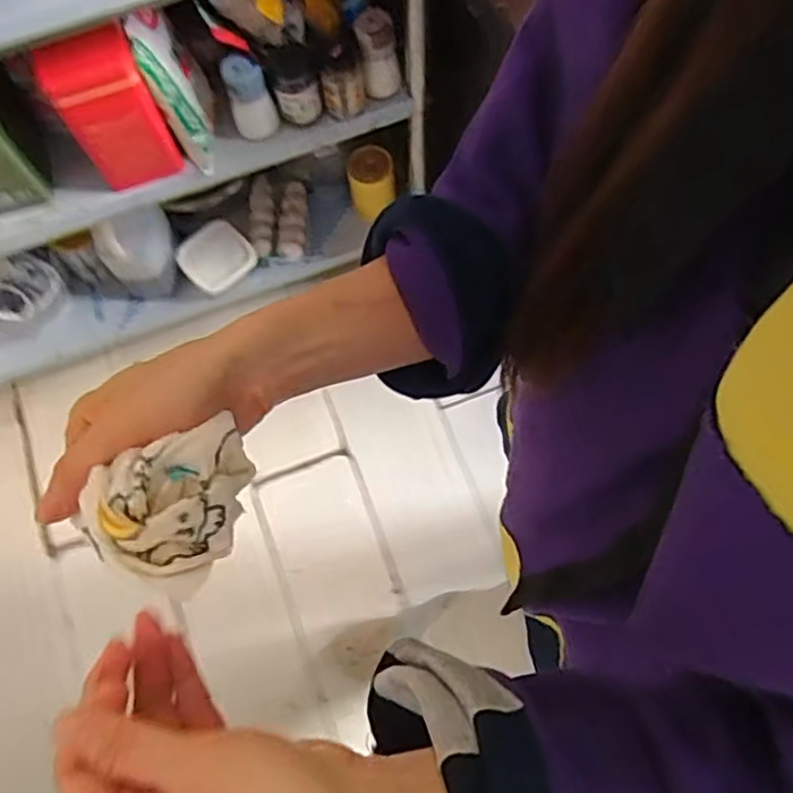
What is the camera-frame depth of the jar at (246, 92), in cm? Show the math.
Edges: (235, 53), (262, 140)
Real span parallel to the image plane ≈ 12.8 cm
Span in pixels = √((262 - 235)² + (140 - 53)²) = 91 px
Focal length ≈ 690 px
Depth = focal length · real span / span in pixels = 690 · 12.8 / 91 = 97.1 cm
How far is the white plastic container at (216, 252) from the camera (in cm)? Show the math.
Edges: (189, 280), (243, 236)
Real span parallel to the image plane ≈ 13.4 cm
Span in pixels = √((243 - 189)² + (280 - 236)²) = 70 px
Depth = focal length · real span / span in pixels = 690 · 13.4 / 70 = 132.1 cm
